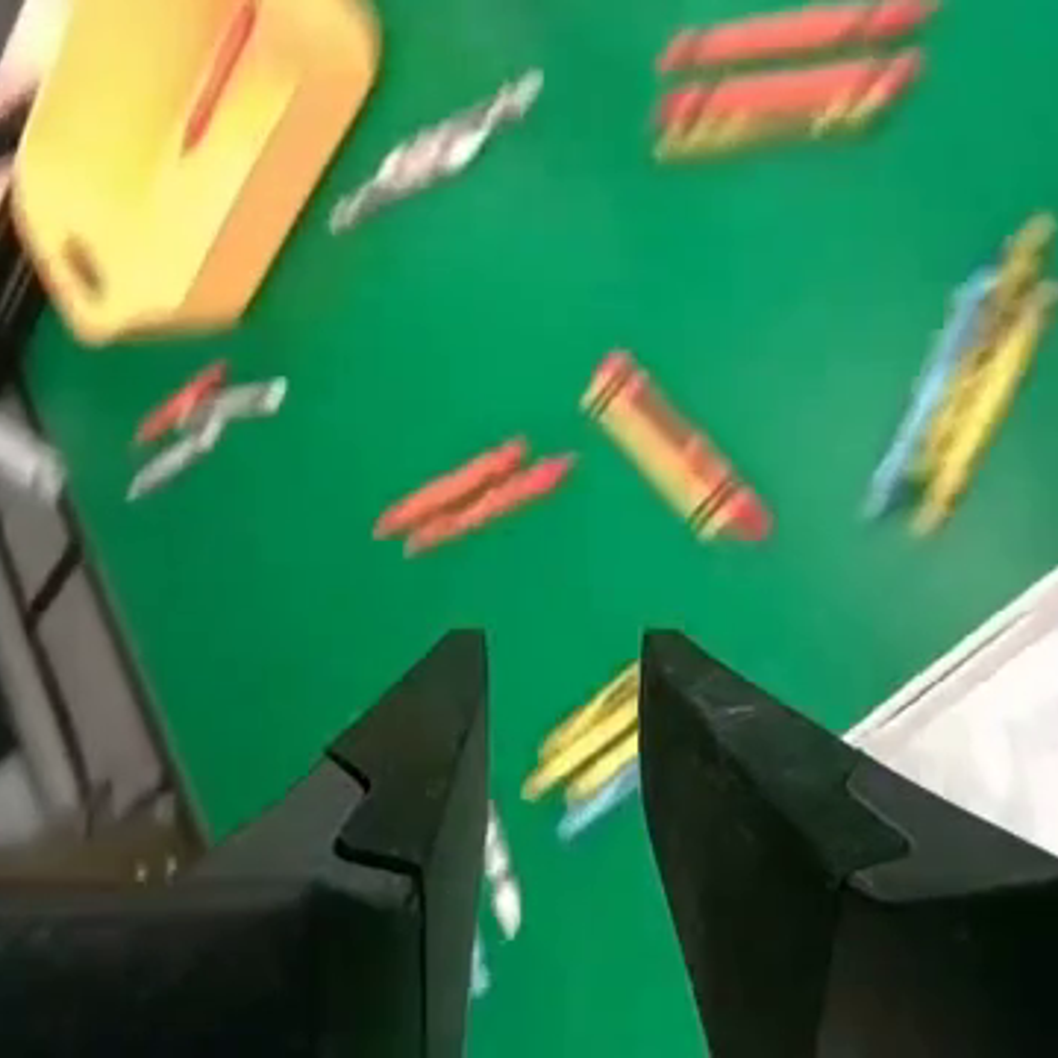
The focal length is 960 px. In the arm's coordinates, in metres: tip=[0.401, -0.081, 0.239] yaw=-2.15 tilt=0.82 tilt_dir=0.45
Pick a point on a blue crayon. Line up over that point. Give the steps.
Blue crayon: pixel (971, 295)
Where the gripper would land: (1055, 601)
Gap right in the picture ~ -0.019 m
Gap up in the picture ~ 0.091 m
Picture right, in the arm's axes = (cos(yaw), sin(yaw)) = (cos(-2.15), sin(-2.15)) = (-0.547, -0.837)
Picture up, in the arm's axes = (-sin(yaw), cos(yaw)) = (0.837, -0.547)
Move = gap right * picture right + gap up * picture up = -0.019 * (-0.547, -0.837) + 0.091 * (0.837, -0.547) = (0.087, -0.034) m
Goal = tip + move = (0.401, -0.081) + (0.087, -0.034) = (0.488, -0.115) m
Length of the move = sqrt(0.087**2 + (-0.034)**2) = 0.093 m
Already lined up (within 0.02 m)? 0.093 >= 0.02, so no
